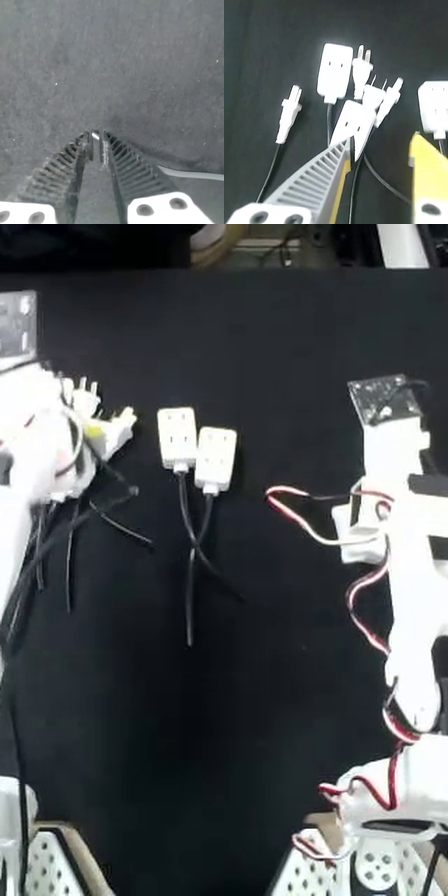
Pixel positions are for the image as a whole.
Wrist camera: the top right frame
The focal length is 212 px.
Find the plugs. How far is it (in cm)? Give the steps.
Location: (372, 95)
Opposite edges: (364, 88), (384, 96)
Size in pixels = sqrt((384 - 364)**2 + (96 - 88)**2) = 22 px
Physical size ~ 2.3 cm
Depth = focal length * physical size / size in pixels = 212 * 2.3 / 22 = 22.2 cm
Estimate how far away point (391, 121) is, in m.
0.219
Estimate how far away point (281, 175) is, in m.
0.196
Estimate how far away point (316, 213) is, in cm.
7.5
